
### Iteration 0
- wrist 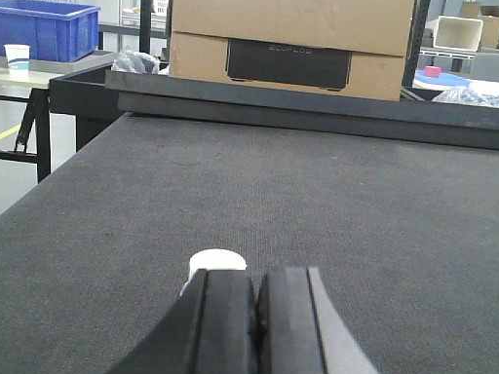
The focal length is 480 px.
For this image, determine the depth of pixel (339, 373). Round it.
approx. 8 centimeters


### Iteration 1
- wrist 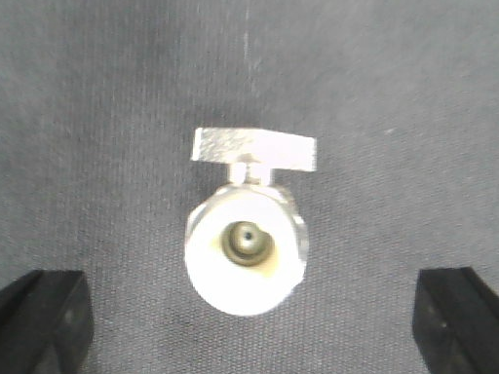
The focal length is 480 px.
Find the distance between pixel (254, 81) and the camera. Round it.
approx. 21 centimeters

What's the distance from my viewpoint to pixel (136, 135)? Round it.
approx. 21 centimeters

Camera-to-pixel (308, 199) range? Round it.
approx. 21 centimeters

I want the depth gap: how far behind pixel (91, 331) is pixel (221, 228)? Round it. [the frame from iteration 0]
approx. 17 centimeters

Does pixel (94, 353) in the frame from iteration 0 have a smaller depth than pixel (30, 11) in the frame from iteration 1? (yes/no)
no


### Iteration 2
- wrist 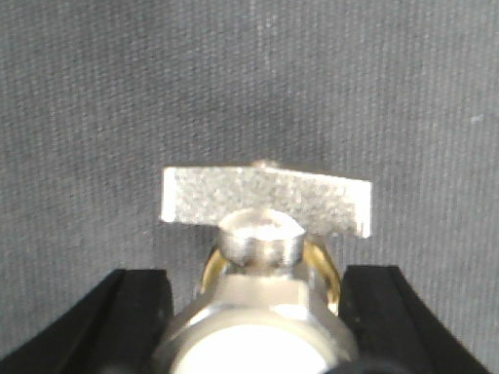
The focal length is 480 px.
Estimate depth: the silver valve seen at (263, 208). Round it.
approx. 11 centimeters

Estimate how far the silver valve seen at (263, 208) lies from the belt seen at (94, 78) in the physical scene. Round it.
approx. 7 centimeters


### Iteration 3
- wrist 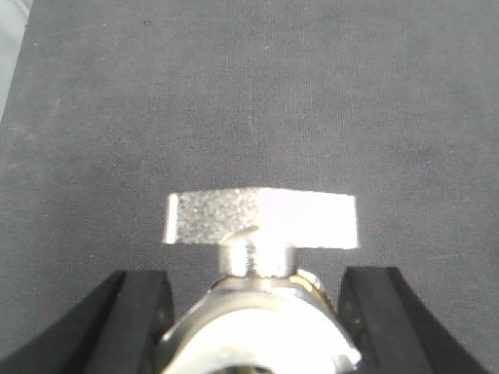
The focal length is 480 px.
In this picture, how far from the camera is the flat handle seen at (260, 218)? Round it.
approx. 11 centimeters

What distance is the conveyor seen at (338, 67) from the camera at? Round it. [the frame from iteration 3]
approx. 46 centimeters

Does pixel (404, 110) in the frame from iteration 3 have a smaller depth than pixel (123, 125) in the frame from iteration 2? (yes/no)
no


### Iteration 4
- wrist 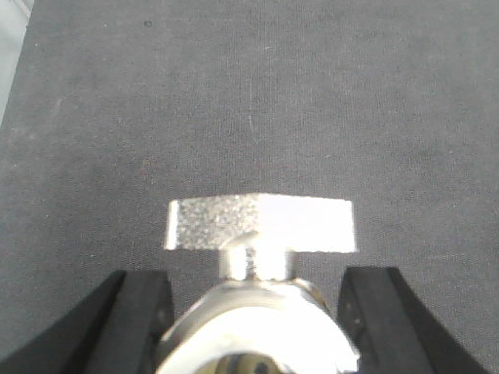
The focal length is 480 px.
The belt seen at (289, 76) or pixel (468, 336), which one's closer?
pixel (468, 336)

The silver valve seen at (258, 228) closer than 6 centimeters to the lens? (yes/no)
no

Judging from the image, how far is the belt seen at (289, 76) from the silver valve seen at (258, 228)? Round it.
approx. 37 centimeters

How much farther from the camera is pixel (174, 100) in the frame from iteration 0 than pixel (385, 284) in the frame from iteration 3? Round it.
80 centimeters

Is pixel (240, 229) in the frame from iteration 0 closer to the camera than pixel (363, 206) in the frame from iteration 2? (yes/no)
no

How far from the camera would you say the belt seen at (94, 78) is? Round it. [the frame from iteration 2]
approx. 15 centimeters

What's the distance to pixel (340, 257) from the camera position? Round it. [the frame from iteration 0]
approx. 49 centimeters

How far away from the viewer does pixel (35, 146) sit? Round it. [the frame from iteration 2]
approx. 15 centimeters

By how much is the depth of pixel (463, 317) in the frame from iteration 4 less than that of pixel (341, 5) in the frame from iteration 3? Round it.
14 centimeters

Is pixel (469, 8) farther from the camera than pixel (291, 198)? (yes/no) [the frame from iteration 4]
yes

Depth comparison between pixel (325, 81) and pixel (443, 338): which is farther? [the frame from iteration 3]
pixel (325, 81)

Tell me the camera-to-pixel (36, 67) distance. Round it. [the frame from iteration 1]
approx. 21 centimeters

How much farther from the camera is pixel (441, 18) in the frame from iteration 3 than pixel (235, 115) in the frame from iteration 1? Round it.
27 centimeters

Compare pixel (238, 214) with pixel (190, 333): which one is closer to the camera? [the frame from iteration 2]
pixel (190, 333)

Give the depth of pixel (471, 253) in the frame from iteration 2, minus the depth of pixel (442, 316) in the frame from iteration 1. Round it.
6 centimeters

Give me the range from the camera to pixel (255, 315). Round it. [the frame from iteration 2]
approx. 9 centimeters

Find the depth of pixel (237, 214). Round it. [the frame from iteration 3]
approx. 11 centimeters

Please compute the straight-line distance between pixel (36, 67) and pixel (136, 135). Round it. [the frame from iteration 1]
approx. 5 centimeters

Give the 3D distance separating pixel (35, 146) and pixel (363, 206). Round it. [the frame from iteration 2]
approx. 10 centimeters

